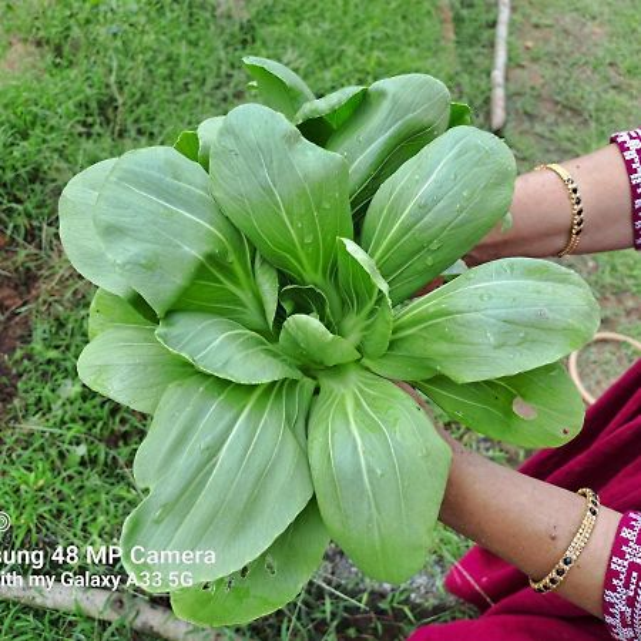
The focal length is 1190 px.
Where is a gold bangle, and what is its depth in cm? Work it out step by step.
Location: (573, 546)
Opposite edges: (546, 591), (597, 496)
Span in pixels = sqrt((597 - 546)^2 + (591 - 496)^2) = 108 px
Physical span: about 6.8 cm
Depth = focal length * physical span / span in pixels = 1190 * 6.8 / 108 = 74.9 cm
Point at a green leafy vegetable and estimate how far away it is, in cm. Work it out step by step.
Location: (312, 331)
Opposite edges: (197, 621), (415, 74)
Span in pixels = sqrt((415 - 197)^2 + (621 - 74)^2) = 589 px
Physical span: about 34.2 cm
Depth = focal length * physical span / span in pixels = 1190 * 34.2 / 589 = 69.1 cm
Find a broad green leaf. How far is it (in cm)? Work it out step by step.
Location: (376, 473)
Opposite edges: (351, 365), (399, 581)
Span in pixels = sqrt((399 - 351)^2 + (581 - 365)^2) = 221 px
Physical span: about 12.4 cm
Depth = focal length * physical span / span in pixels = 1190 * 12.4 / 221 = 66.8 cm
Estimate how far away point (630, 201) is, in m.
0.86
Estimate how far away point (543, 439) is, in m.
0.70
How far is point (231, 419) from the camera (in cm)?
68.2
